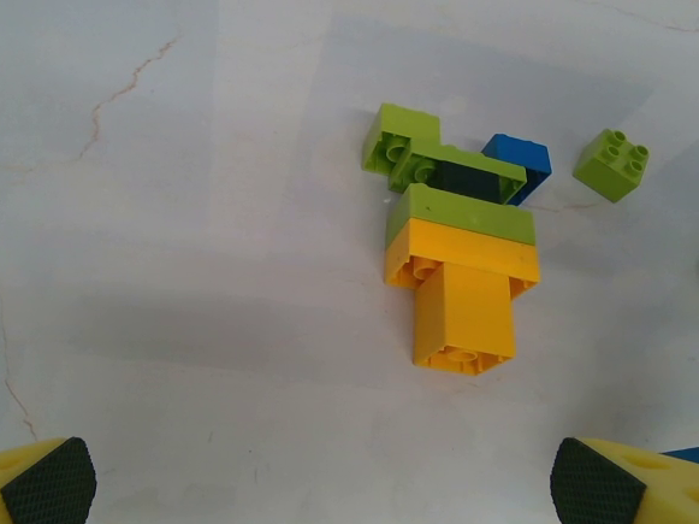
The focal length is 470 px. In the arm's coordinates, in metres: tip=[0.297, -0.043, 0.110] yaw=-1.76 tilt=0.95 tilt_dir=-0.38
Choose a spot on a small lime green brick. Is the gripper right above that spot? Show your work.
Small lime green brick: pixel (611, 163)
Spot straight below the gripper: (260, 495)
Offset right in the picture ≈ 0.198 m
Offset up in the picture ≈ 0.179 m
Picture right, in the arm's axes = (cos(yaw), sin(yaw)) = (cos(-1.76), sin(-1.76)) = (-0.188, -0.982)
Picture up, in the arm's axes = (-sin(yaw), cos(yaw)) = (0.982, -0.188)
Move = offset right · picture right + offset up · picture up = 0.198 · (-0.188, -0.982) + 0.179 · (0.982, -0.188) = (0.139, -0.228) m
Goal = tip + move = (0.297, -0.043) + (0.139, -0.228) = (0.436, -0.271) m
Distance to move = √(0.139² + (-0.228)²) = 0.267 m
Lined up (within 0.02 m)? 0.267 ≥ 0.02, so no
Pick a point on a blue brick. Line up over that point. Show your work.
Blue brick: pixel (528, 154)
Spot straight below the gripper: (260, 495)
Offset right in the picture ≈ 0.128 m
Offset up in the picture ≈ 0.160 m
Picture right, in the arm's axes = (cos(yaw), sin(yaw)) = (cos(-1.76), sin(-1.76)) = (-0.188, -0.982)
Picture up, in the arm's axes = (-sin(yaw), cos(yaw)) = (0.982, -0.188)
Move = offset right · picture right + offset up · picture up = 0.128 · (-0.188, -0.982) + 0.160 · (0.982, -0.188) = (0.133, -0.156) m
Goal = tip + move = (0.297, -0.043) + (0.133, -0.156) = (0.430, -0.199) m
Distance to move = √(0.133² + (-0.156)²) = 0.205 m
Already lined up (within 0.02 m)? 0.205 ≥ 0.02, so no
